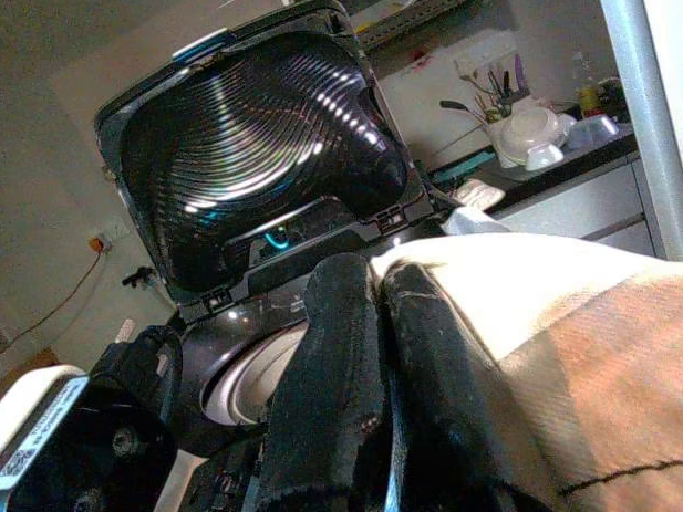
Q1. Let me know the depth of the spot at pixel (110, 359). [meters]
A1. approximately 0.154 m

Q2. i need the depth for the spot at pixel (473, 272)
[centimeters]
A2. approximately 9.8 cm

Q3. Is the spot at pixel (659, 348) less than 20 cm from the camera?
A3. yes

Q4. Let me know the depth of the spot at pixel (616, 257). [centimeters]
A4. approximately 9.0 cm

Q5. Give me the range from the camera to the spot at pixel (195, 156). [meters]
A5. approximately 0.677 m

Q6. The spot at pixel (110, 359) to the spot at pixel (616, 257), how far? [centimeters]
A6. approximately 15.3 cm

